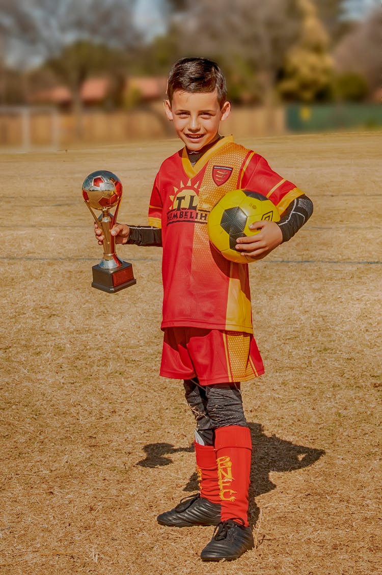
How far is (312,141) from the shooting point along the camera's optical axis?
2417 cm

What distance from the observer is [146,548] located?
3.50 meters

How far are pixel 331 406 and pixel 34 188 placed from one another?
10719mm

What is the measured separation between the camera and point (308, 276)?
8391mm

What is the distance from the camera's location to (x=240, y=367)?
3.39 metres

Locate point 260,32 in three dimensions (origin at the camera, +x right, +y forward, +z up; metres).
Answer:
(2.21, 23.72, 8.09)

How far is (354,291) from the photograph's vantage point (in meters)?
7.84

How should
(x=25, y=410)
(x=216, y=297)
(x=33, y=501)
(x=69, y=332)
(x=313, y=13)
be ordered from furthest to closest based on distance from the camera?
(x=313, y=13), (x=69, y=332), (x=25, y=410), (x=33, y=501), (x=216, y=297)

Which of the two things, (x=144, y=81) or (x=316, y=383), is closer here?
(x=316, y=383)

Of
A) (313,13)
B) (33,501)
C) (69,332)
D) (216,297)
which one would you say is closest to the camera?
(216,297)

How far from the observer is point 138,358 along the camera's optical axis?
6113 millimetres

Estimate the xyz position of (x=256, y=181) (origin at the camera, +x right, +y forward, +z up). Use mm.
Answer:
(298, 3369, 480)

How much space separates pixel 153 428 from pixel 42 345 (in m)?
2.02

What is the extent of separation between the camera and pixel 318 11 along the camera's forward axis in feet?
70.3

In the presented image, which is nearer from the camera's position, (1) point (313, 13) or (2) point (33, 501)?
(2) point (33, 501)

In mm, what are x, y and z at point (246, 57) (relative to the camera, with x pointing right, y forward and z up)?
(1747, 23391, 7194)

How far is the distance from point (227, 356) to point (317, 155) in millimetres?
16893

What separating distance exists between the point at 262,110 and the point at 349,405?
66.2 ft

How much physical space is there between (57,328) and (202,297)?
12.6 ft

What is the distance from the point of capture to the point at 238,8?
2598 centimetres

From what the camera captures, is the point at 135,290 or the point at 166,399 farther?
the point at 135,290

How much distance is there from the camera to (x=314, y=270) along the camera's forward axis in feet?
28.3

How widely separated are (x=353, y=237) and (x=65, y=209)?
4901 millimetres
